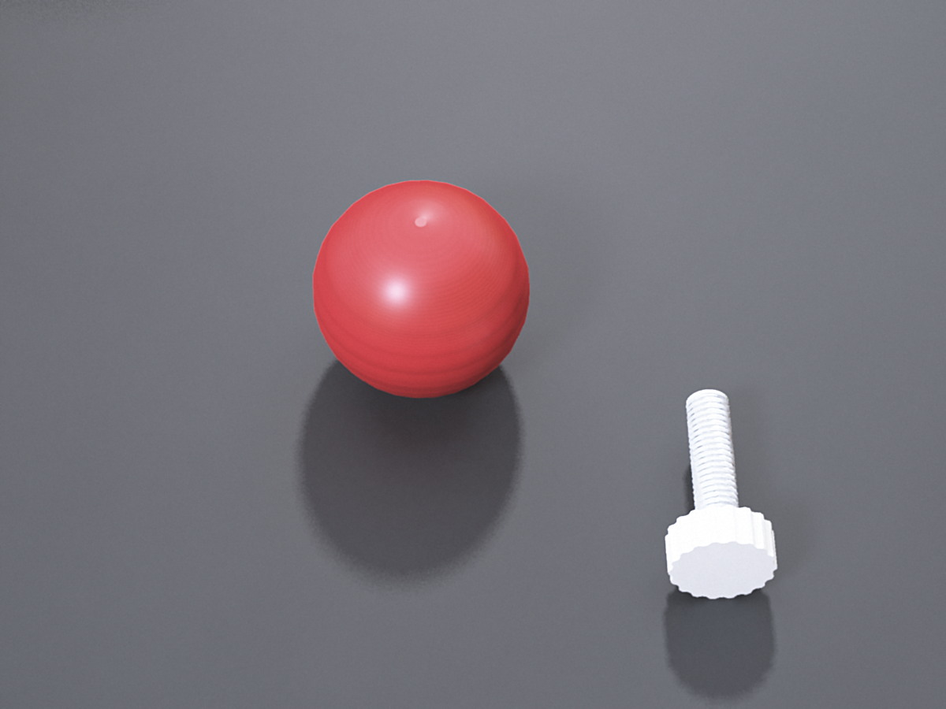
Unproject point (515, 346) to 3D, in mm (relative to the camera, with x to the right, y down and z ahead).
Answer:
(8, -2, 677)

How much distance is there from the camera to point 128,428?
66.6 cm

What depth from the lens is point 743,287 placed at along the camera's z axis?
685 millimetres

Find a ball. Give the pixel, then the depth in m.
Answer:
(421, 288), 0.640 m

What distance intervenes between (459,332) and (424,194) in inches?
1.03

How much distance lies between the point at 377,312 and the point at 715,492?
6.8 cm

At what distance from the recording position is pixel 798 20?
0.72 m

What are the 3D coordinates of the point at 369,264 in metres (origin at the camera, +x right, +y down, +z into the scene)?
(-0.018, -0.016, 0.643)

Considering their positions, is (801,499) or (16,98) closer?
(801,499)

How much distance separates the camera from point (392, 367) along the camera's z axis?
647mm

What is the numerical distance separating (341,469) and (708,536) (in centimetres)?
7.2

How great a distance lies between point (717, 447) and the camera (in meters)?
0.65

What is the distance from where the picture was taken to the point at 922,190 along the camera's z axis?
0.70m

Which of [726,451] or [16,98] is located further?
[16,98]

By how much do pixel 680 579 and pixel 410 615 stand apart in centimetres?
4.9

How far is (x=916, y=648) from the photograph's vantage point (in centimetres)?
63.9

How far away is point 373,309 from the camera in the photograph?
642 millimetres

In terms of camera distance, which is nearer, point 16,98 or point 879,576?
point 879,576
